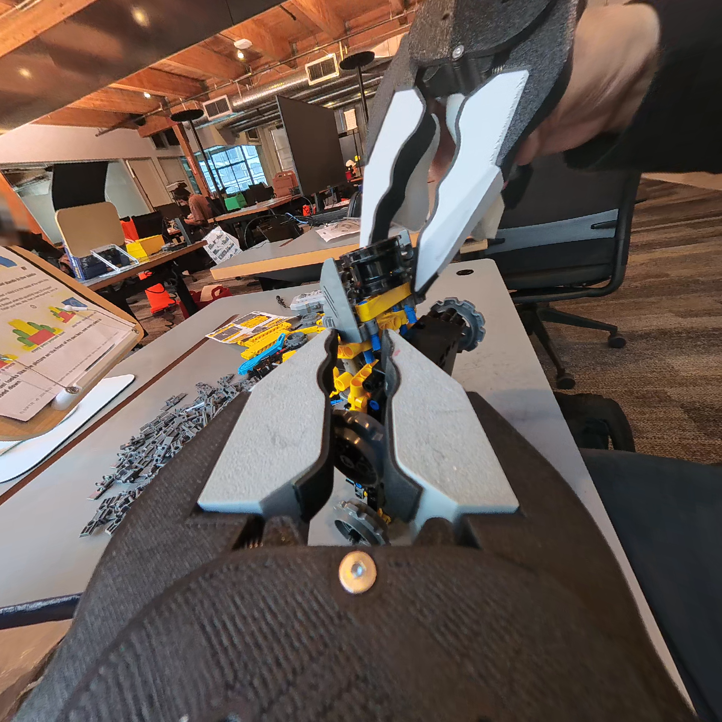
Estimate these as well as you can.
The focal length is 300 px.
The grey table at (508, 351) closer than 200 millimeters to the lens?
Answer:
Nope
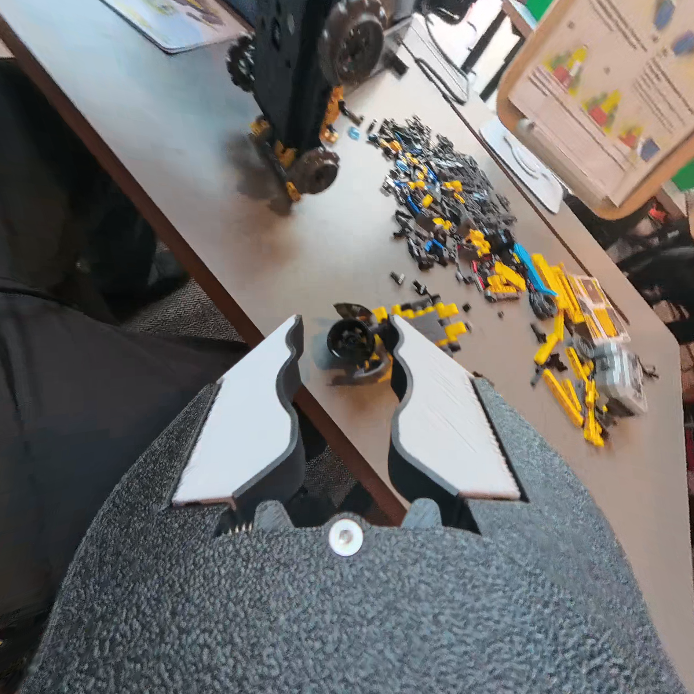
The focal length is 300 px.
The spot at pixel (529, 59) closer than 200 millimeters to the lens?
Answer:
Nope
